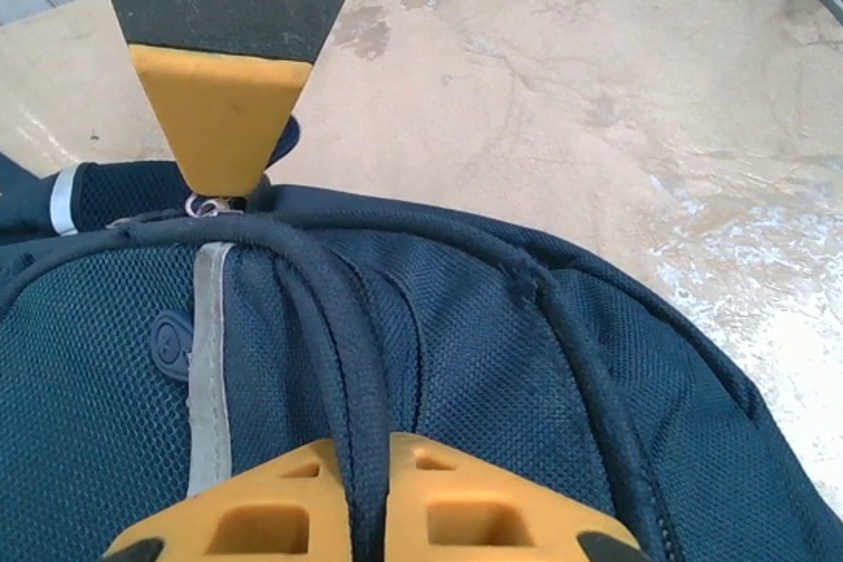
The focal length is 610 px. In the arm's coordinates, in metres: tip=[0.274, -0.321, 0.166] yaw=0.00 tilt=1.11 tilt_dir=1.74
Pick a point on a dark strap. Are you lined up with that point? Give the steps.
Dark strap: pixel (336, 341)
Where the gripper would land if lowered straight down: (365, 464)
Error right in the picture ≈ 0.002 m
Error up in the picture ≈ 0.013 m
Picture right, in the arm's axes = (cos(yaw), sin(yaw)) = (cos(0.00), sin(0.00)) = (1.000, 0.000)
Picture up, in the arm's axes = (-sin(yaw), cos(yaw)) = (0.000, 1.000)
Move = error right · picture right + error up · picture up = 0.002 · (1.000, 0.000) + 0.013 · (0.000, 1.000) = (0.002, 0.013) m
Target = tip + move = (0.274, -0.321) + (0.002, 0.013) = (0.276, -0.308) m
Distance to move = √(0.002² + 0.013²) = 0.013 m
Lined up (within 0.02 m)? 0.013 < 0.02, so yes
